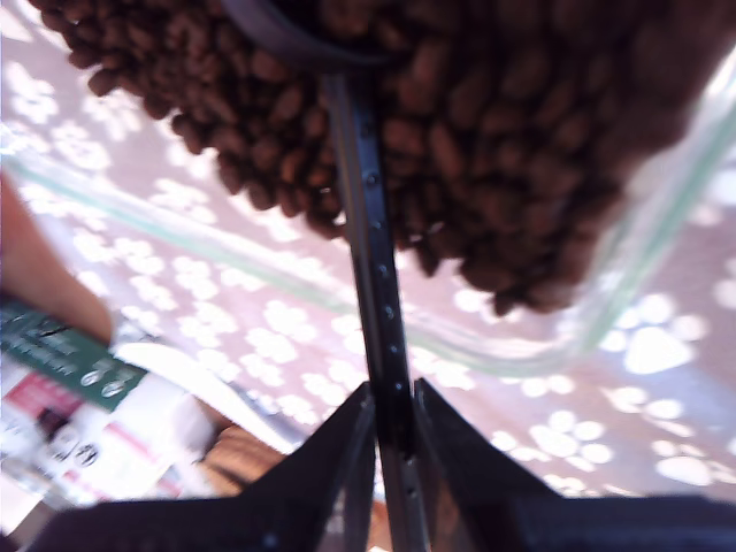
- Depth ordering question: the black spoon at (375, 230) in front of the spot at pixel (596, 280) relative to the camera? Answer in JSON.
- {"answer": true}
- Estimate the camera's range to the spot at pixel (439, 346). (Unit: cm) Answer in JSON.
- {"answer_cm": 23.5}
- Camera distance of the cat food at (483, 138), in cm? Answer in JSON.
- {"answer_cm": 9.4}
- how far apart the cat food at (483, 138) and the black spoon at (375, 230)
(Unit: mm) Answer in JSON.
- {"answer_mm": 28}
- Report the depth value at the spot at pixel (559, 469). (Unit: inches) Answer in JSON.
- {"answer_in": 10.5}
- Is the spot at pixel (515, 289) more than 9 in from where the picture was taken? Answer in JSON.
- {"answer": false}
